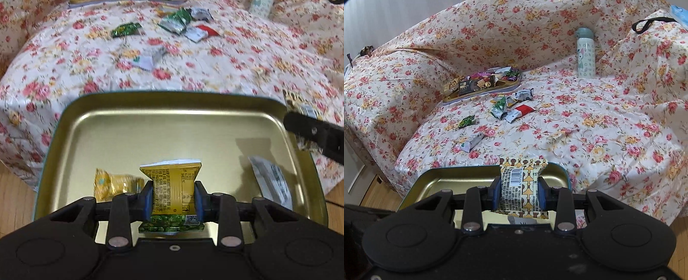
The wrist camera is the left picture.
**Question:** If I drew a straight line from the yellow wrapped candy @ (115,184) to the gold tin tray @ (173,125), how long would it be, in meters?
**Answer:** My estimate is 0.106 m.

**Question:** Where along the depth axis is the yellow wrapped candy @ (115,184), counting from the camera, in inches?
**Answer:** Close to 6.8 in.

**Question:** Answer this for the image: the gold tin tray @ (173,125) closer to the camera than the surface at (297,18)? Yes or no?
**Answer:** yes

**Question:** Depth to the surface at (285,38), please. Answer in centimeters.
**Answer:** Maybe 41.4 cm.

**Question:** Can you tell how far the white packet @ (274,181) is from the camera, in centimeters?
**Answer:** 18.2 cm, roughly.

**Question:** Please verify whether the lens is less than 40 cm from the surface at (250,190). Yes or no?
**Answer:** yes

